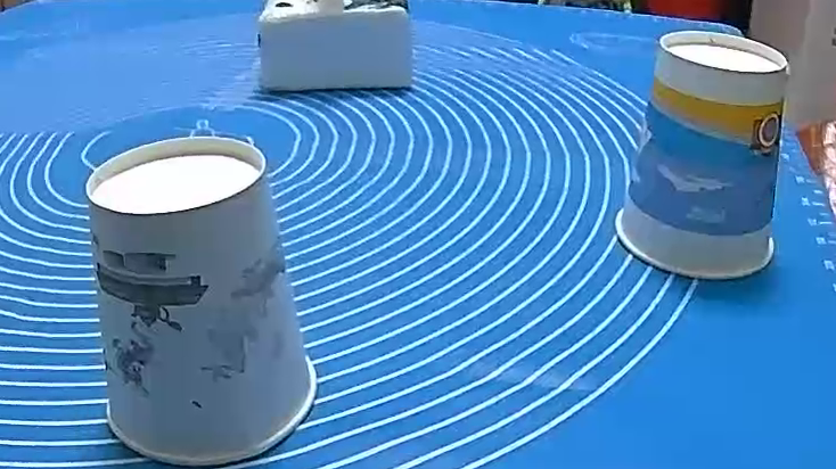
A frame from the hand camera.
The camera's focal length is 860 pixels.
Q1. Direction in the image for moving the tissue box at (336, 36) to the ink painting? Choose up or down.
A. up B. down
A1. B

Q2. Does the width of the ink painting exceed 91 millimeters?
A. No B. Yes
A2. A

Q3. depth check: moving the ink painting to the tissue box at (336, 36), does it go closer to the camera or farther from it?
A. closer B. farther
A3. B

